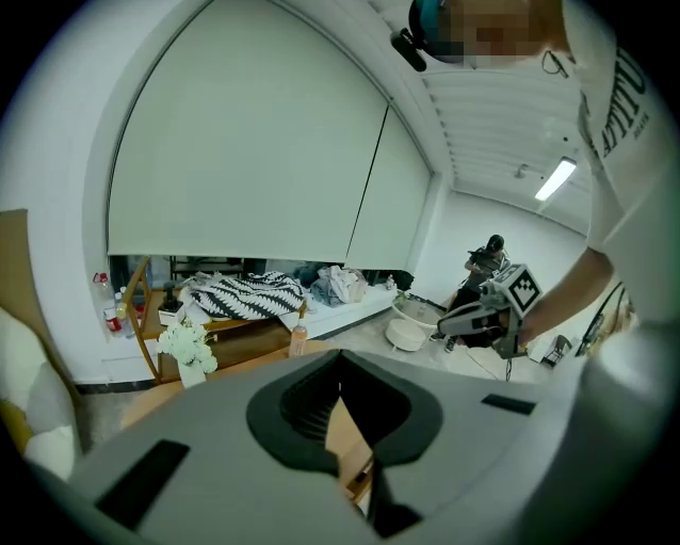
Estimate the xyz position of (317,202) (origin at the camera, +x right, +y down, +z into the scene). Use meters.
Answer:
(-0.170, -0.524, 1.139)

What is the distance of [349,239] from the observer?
5.069ft

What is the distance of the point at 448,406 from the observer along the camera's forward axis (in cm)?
4.3

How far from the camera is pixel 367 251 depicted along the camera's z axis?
1838 millimetres

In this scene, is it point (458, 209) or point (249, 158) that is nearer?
point (249, 158)

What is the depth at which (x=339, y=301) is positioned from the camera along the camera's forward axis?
1439 millimetres

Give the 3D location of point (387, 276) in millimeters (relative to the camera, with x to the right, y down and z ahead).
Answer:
(795, 72, 2646)

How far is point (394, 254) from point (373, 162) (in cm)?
138.5

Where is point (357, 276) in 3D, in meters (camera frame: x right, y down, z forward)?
(0.173, 0.042, 1.579)

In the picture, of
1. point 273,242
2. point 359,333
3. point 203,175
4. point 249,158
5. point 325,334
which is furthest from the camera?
point 359,333

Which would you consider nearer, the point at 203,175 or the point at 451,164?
the point at 203,175

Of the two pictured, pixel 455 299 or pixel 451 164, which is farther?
pixel 451 164

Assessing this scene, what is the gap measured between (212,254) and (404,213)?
7.503 ft

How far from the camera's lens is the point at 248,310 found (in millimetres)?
507

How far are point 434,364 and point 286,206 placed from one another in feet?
6.852

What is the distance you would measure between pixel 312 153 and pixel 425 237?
7.917ft

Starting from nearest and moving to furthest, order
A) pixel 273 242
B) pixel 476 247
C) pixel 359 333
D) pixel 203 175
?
pixel 203 175
pixel 273 242
pixel 359 333
pixel 476 247

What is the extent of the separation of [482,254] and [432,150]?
5.475 feet

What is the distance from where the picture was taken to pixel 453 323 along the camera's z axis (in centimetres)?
24.4

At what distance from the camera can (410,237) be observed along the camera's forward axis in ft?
8.616

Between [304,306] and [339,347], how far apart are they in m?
0.956

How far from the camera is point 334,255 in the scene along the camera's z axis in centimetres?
147.5

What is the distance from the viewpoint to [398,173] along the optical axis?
1722 millimetres
